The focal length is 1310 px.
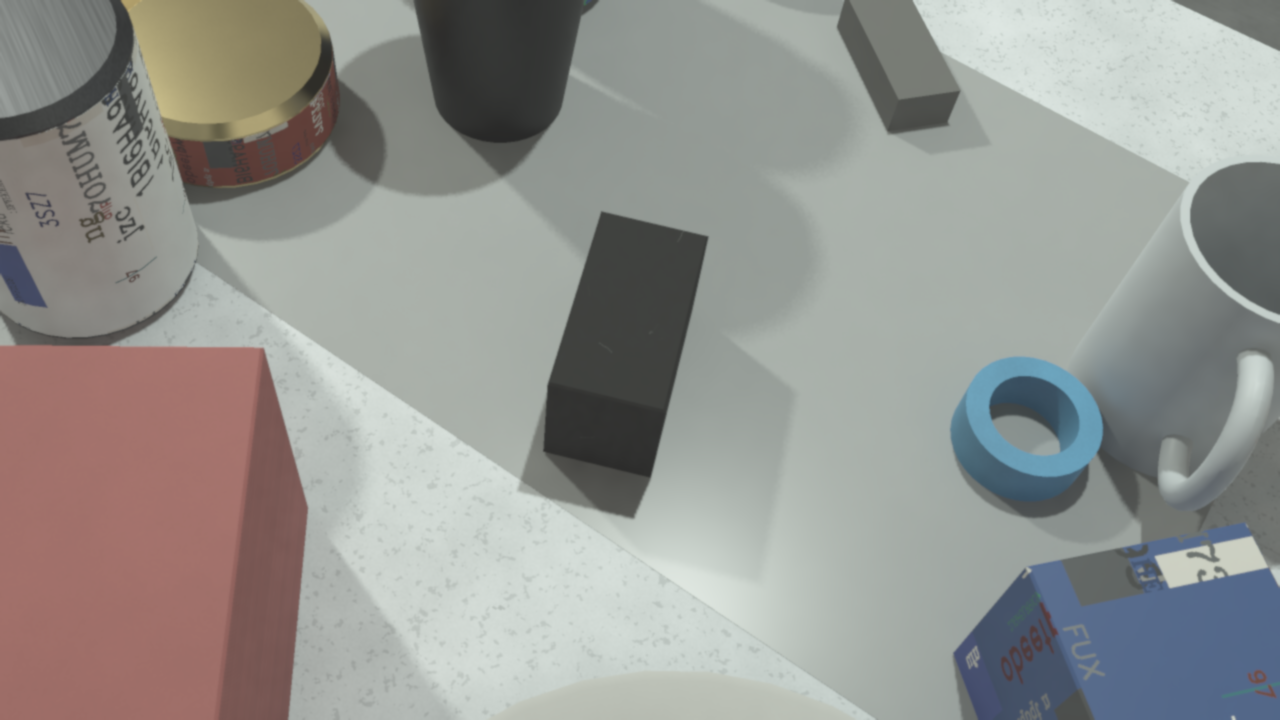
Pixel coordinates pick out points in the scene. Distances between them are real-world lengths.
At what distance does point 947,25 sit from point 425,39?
0.240 m

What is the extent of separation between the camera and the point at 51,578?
1.014 ft

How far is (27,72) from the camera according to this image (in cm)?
37.7

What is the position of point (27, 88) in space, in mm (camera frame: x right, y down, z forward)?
(-175, -78, 374)

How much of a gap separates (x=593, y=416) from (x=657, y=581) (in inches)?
2.31

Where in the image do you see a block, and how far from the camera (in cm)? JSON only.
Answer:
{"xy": [898, 62], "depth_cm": 54.2}

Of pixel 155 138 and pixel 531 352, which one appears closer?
pixel 155 138

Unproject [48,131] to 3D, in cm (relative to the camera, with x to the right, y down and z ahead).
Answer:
(-16.9, -6.5, 37.3)

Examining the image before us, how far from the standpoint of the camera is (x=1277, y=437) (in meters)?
0.483

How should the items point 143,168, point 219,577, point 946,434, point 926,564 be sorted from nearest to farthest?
point 219,577 < point 143,168 < point 926,564 < point 946,434

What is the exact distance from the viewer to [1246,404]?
1.277 ft

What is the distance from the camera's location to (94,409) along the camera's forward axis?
13.14 inches

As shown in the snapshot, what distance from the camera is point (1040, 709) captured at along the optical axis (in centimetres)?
37.0

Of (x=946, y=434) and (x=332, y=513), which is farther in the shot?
(x=946, y=434)

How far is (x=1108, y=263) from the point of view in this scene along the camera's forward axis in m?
0.520

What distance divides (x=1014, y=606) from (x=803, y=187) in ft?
0.687

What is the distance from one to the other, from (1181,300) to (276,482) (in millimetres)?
280

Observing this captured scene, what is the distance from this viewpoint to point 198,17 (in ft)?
1.633
